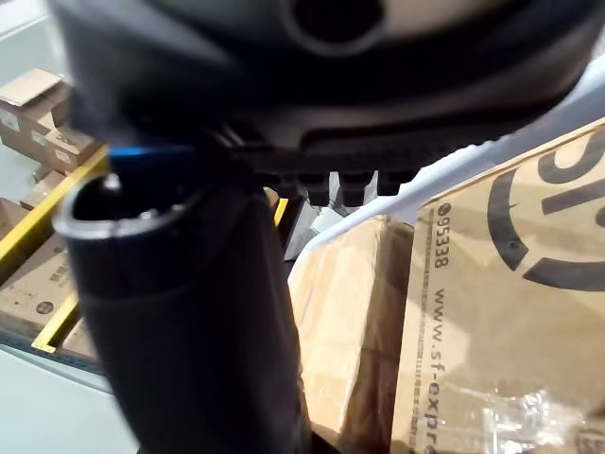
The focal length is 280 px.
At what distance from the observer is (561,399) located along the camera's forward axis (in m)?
0.09

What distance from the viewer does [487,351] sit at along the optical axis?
10.7 centimetres

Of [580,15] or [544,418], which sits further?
[544,418]

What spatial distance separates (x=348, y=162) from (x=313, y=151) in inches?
0.40

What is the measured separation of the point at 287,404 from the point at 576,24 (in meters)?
0.09

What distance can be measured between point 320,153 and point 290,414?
0.209 feet

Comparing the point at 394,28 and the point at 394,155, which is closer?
the point at 394,28

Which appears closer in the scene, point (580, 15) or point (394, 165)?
point (580, 15)

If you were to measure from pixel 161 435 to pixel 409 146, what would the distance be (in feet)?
0.25

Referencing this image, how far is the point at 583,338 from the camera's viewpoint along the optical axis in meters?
0.09

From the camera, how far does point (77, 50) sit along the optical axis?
0.05m

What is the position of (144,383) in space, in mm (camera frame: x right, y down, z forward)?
(-29, 27, 50)

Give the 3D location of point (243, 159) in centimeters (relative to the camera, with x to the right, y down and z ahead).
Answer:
(-1.4, -1.5, 6.0)

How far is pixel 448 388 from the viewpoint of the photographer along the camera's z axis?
0.11m

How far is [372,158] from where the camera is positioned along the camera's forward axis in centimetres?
6.7

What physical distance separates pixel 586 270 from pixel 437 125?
0.09 m

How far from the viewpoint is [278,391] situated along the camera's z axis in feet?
0.21

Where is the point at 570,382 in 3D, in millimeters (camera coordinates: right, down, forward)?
(80, 46, 86)

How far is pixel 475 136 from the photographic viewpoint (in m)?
0.06

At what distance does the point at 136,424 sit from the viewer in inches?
2.11

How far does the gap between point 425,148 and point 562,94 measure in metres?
0.03
